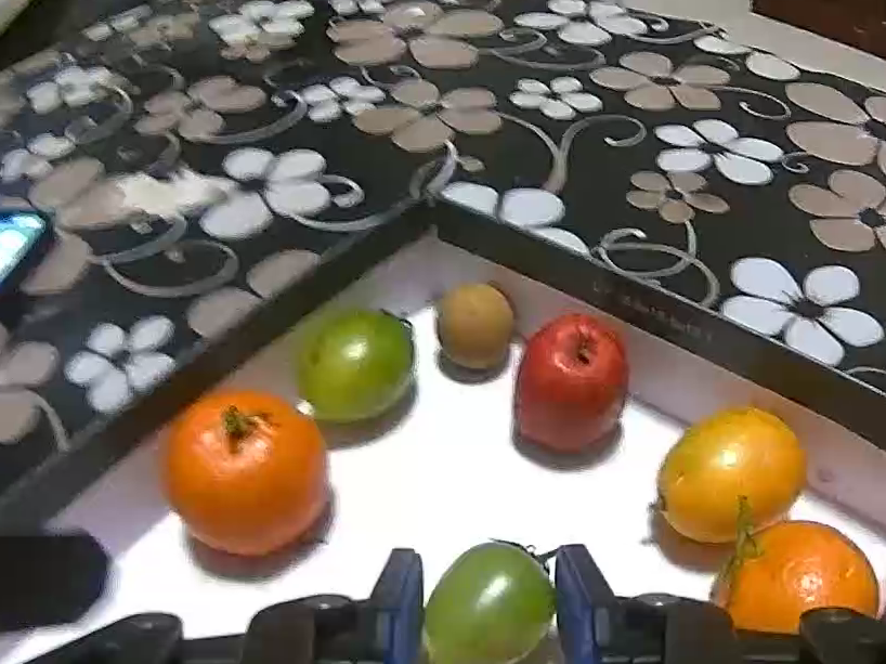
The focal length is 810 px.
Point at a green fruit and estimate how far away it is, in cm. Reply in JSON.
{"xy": [491, 606], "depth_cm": 14.3}
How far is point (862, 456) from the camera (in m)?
0.19
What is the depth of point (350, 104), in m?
0.39
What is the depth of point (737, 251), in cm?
29.2
